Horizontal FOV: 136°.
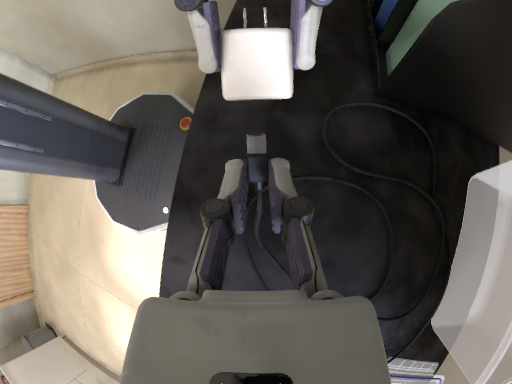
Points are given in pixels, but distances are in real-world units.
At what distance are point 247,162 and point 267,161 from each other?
0.51 inches

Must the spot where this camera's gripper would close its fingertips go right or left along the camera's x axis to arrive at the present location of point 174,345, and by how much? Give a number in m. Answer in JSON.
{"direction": "left", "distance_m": 0.022}

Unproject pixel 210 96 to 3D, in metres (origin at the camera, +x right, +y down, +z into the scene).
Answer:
(-0.049, -0.102, 0.212)

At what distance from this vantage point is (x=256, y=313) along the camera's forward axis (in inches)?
1.97

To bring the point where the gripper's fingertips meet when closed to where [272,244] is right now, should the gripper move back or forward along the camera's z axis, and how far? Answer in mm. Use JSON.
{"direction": "forward", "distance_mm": 62}

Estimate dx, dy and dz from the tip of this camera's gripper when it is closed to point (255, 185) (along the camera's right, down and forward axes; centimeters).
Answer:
(-0.1, -0.1, 1.2)

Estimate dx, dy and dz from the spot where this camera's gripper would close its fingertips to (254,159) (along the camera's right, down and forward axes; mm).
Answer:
(-2, -17, 1)

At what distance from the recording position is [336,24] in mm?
197

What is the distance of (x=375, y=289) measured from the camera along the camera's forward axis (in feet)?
0.60

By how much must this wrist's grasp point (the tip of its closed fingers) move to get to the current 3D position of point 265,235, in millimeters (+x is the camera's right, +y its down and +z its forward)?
(8, 44, 63)

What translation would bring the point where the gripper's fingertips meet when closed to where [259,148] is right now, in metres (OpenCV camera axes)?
(0.001, -0.024, -0.001)

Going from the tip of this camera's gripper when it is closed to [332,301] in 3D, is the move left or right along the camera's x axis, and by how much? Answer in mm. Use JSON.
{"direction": "right", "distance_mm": 20}

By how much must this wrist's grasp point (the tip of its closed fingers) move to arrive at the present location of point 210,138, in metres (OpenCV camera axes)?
(-0.047, -0.051, 0.074)

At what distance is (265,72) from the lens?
0.11m

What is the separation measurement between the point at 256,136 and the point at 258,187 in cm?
3.6

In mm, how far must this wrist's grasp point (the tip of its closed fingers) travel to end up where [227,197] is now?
31

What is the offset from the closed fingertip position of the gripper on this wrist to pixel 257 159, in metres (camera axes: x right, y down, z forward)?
(0.000, -0.017, 0.001)

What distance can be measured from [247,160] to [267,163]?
0.01 m

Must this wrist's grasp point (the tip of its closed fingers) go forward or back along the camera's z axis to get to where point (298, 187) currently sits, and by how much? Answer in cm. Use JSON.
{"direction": "forward", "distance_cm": 6.1}

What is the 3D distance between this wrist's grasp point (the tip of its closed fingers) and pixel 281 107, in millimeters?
107
